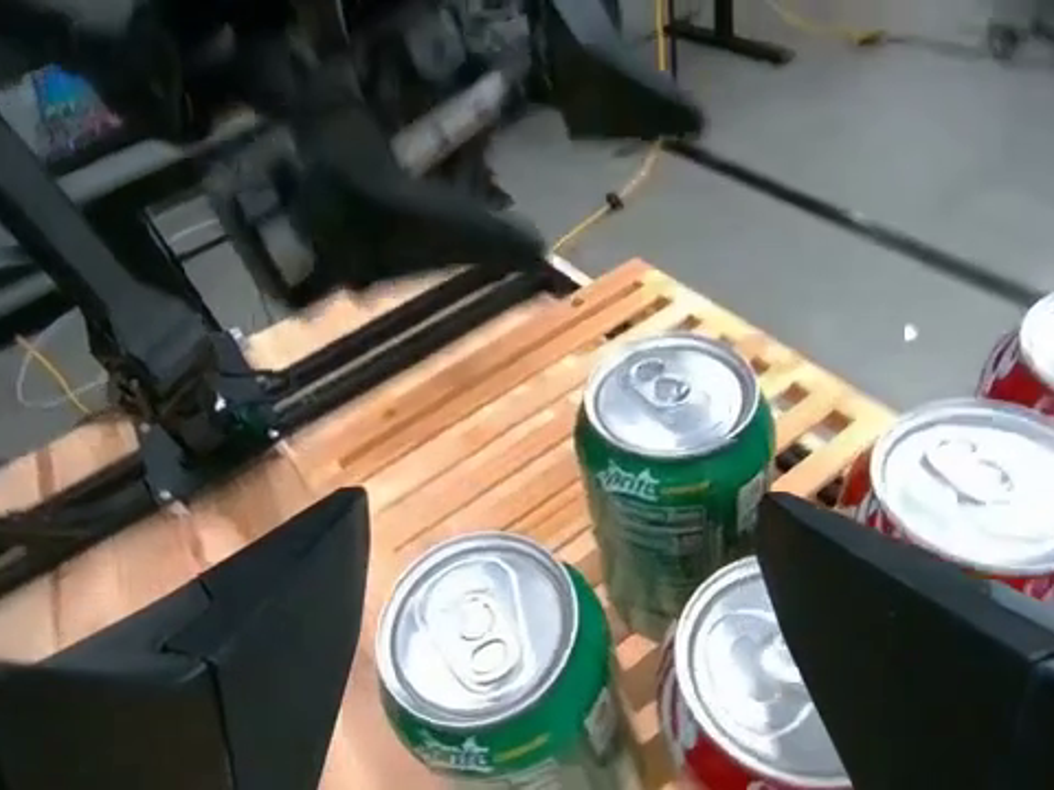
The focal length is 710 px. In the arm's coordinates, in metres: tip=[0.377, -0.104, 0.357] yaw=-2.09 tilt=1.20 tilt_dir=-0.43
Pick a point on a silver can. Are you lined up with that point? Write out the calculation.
Silver can: pixel (747, 736)
Where the gripper would land if it went straight down: (640, 721)
Error right in the picture ≈ 0.022 m
Error up in the picture ≈ -0.006 m
Picture right, in the arm's axes = (cos(yaw), sin(yaw)) = (cos(-2.09), sin(-2.09)) = (-0.496, -0.868)
Picture up, in the arm's axes = (-sin(yaw), cos(yaw)) = (0.868, -0.496)
Move = error right × picture right + error up × picture up = 0.022 × (-0.496, -0.868) + (-0.006) × (0.868, -0.496) = (-0.016, -0.016) m
Goal = tip + move = (0.377, -0.104) + (-0.016, -0.016) = (0.361, -0.120) m
Length of the move = √((-0.016)² + (-0.016)²) = 0.023 m
Lined up (within 0.02 m)? 0.023 ≥ 0.02, so no
